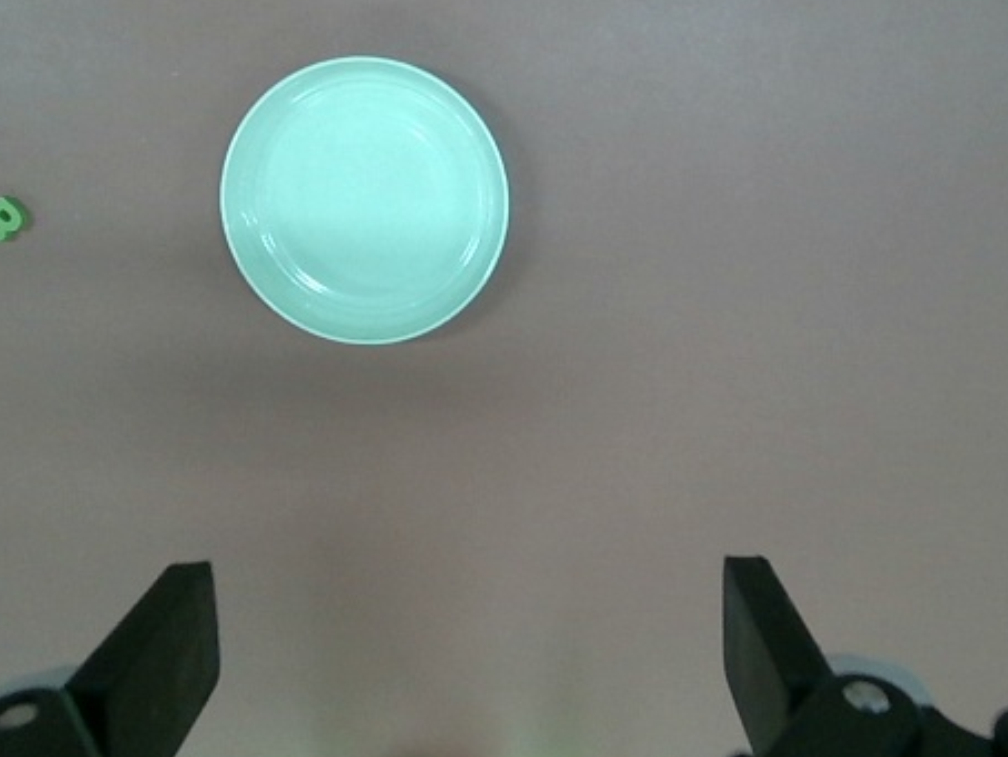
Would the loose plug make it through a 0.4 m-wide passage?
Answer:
I don't see the loose plug anywhere in the frame.
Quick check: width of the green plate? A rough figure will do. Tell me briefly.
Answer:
The estimated width of the green plate is 0.20 m.
